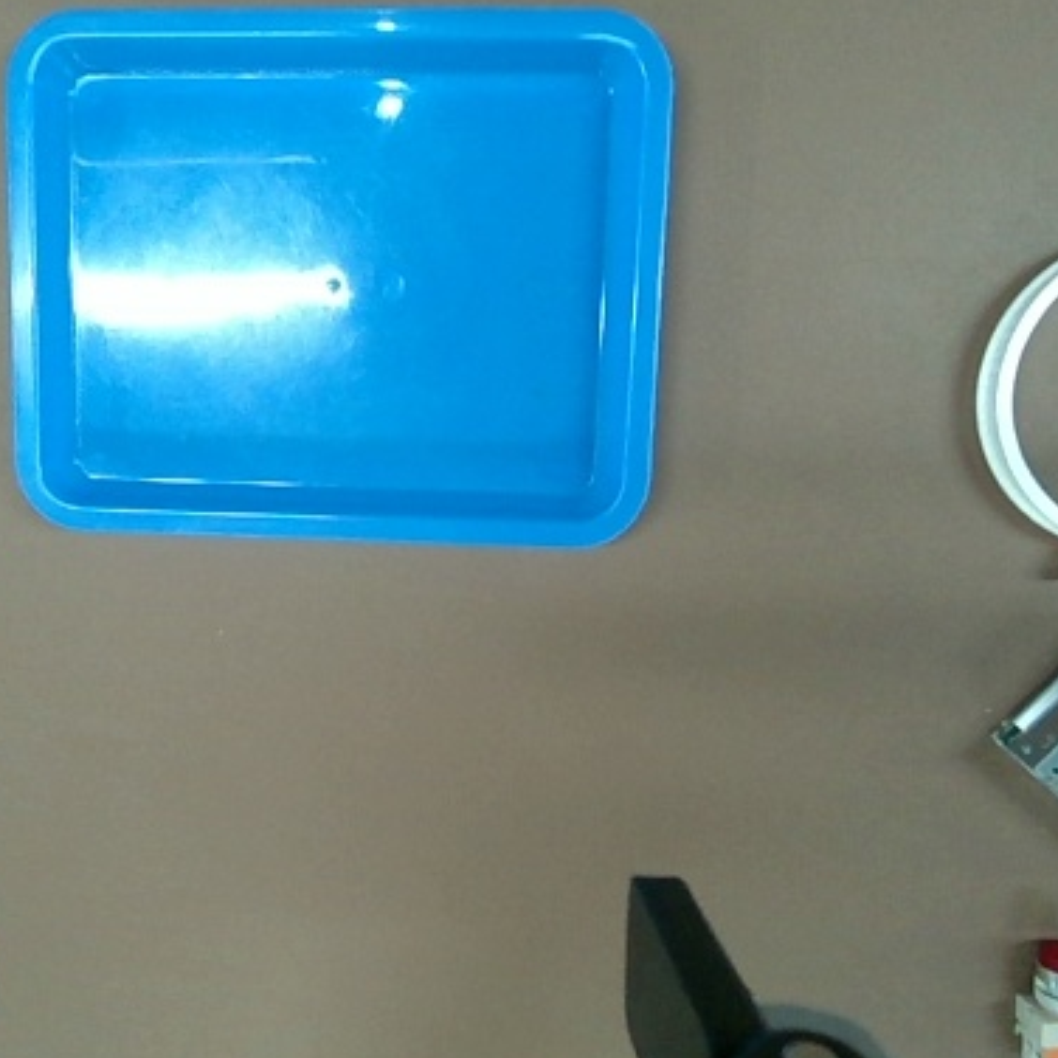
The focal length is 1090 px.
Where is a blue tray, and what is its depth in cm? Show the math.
Location: (339, 29)
Edges: (12, 278), (662, 278)
Apparent size = 662 - 12 = 650 px
Physical size ~ 33.5 cm
Distance = focal length * physical size / apparent size = 1090 * 33.5 / 650 = 56.2 cm
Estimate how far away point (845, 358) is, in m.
0.568
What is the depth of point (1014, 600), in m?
0.580
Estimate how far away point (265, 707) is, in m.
0.617
